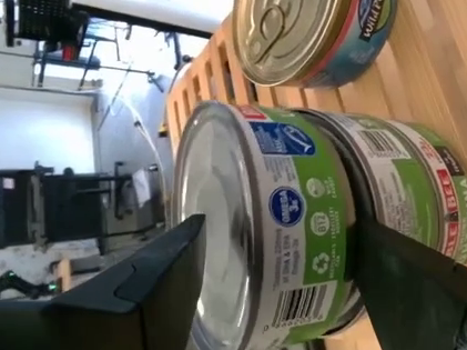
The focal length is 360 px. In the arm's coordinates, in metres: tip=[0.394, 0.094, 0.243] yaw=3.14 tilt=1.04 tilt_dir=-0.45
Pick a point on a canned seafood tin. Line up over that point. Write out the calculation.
Canned seafood tin: at (314, 13)
Where the gripper would land: (282, 228)
Offset right in the image ≈ -0.031 m (measured in the arm's xy plane; from this camera angle, the point appears right of the landing spot)
Offset up in the image ≈ 0.089 m
Image right, in the arm's axes = (cos(yaw), sin(yaw)) = (cos(3.14), sin(3.14)) = (-1.000, 0.002)
Image up, in the arm's axes = (-sin(yaw), cos(yaw)) = (-0.002, -1.000)
Move = offset right * image right + offset up * image up = -0.031 * (-1.000, 0.002) + 0.089 * (-0.002, -1.000) = (0.031, -0.089) m
Target = tip + move = (0.394, 0.094) + (0.031, -0.089) = (0.425, 0.005) m
Distance to move = sqrt(0.031^2 + (-0.089)^2) = 0.094 m
Lined up already (within 0.02 m)? 0.094 >= 0.02, so no
